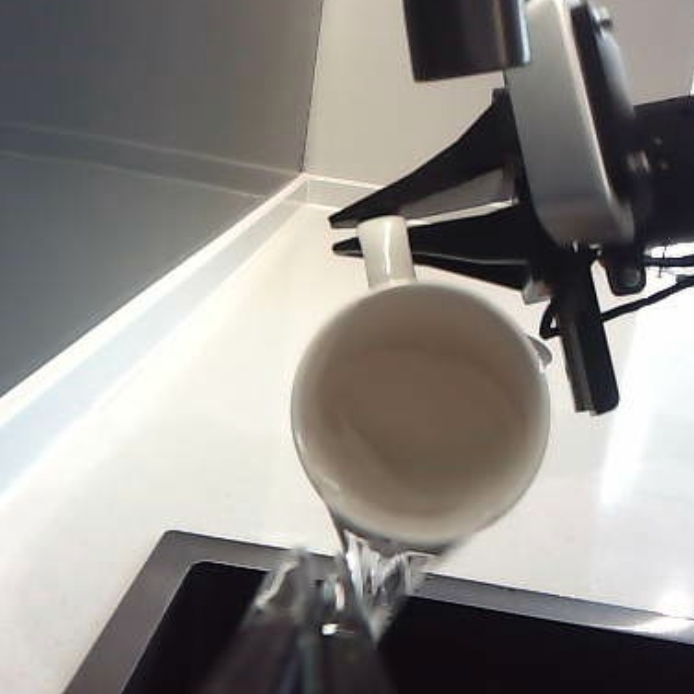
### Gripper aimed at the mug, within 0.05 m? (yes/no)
No.

